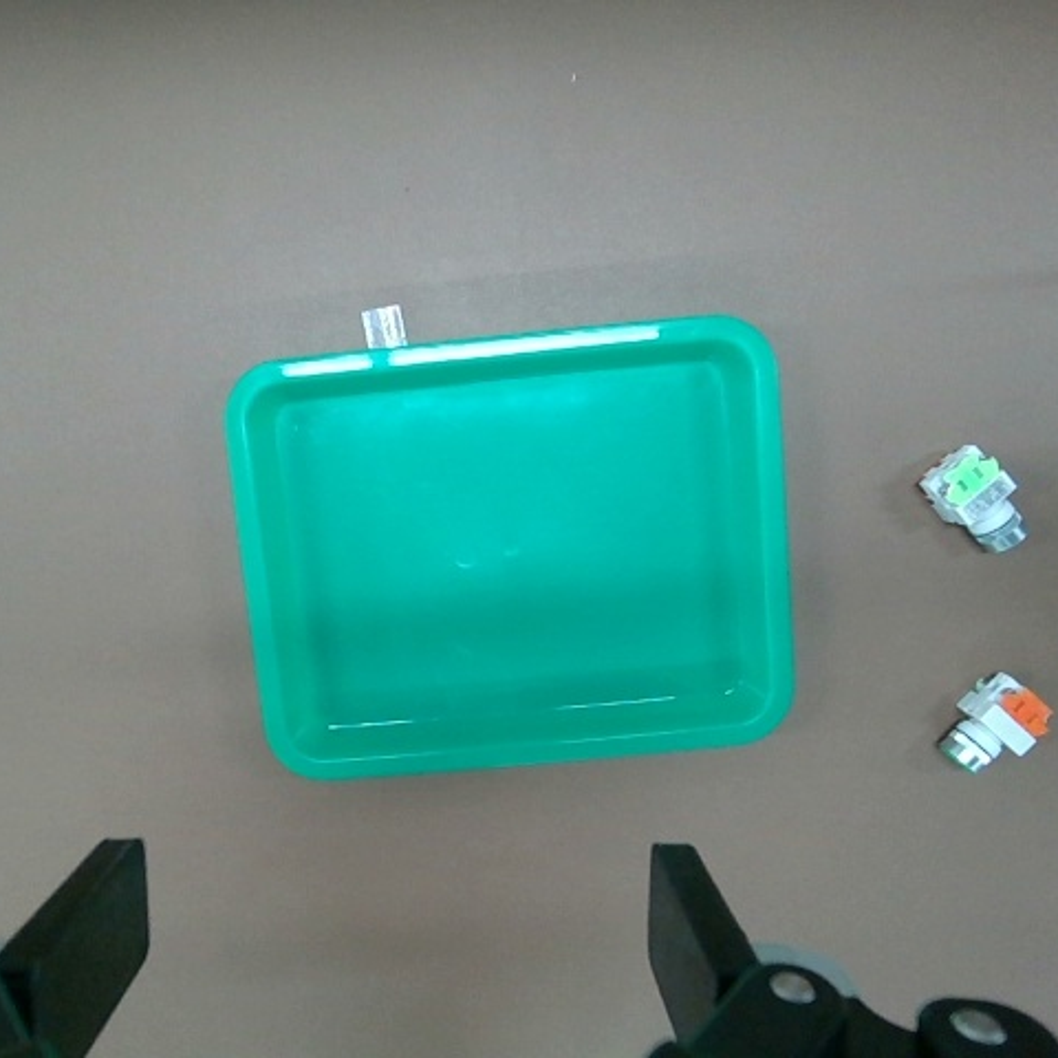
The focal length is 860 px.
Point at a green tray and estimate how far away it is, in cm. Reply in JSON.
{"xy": [254, 574], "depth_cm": 52.3}
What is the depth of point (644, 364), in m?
0.532
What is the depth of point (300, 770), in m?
0.538
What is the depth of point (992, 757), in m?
0.536
